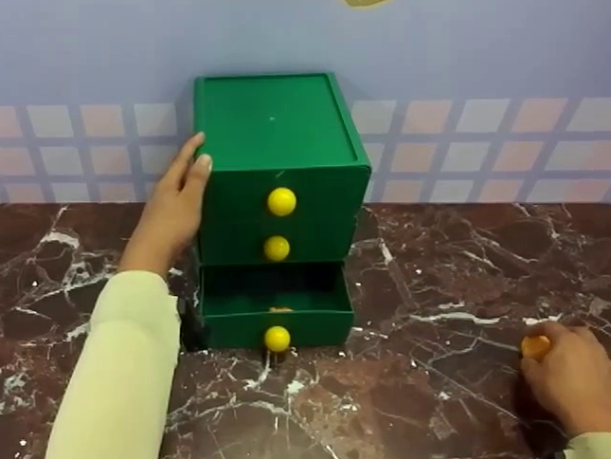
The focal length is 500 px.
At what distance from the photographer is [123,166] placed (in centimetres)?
75.4

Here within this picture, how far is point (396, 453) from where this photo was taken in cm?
55.8

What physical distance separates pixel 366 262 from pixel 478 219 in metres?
0.22

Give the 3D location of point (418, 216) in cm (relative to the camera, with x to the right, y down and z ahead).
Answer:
(17.6, -1.9, 85.0)

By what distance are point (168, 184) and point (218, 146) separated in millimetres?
89

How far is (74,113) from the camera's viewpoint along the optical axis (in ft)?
2.24

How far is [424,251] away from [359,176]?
0.882ft

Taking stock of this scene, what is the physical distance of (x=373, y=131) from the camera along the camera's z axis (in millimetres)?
777

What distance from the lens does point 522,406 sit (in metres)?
0.62

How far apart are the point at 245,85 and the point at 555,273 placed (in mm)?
511

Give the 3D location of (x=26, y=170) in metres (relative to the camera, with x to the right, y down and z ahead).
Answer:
(-0.438, -0.097, 0.728)

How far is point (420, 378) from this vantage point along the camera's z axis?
630 mm

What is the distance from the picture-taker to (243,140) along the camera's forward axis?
57.9cm

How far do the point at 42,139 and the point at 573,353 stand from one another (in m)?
0.73

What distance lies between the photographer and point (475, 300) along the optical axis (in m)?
0.73

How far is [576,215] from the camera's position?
2.907 feet

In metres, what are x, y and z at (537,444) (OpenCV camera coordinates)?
(0.248, 0.236, 0.588)
